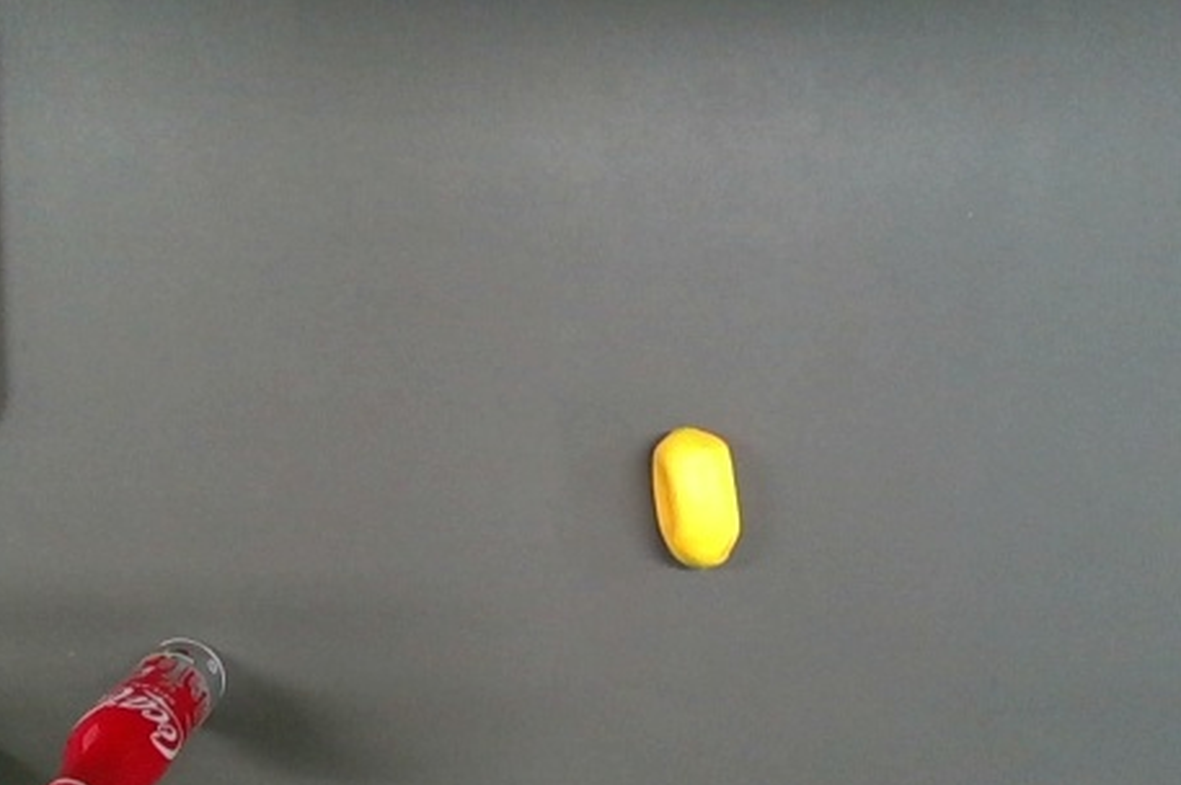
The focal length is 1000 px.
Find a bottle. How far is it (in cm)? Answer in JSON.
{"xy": [127, 742], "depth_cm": 51.0}
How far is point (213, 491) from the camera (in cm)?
60.8
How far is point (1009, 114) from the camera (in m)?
0.559
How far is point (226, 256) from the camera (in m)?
0.580
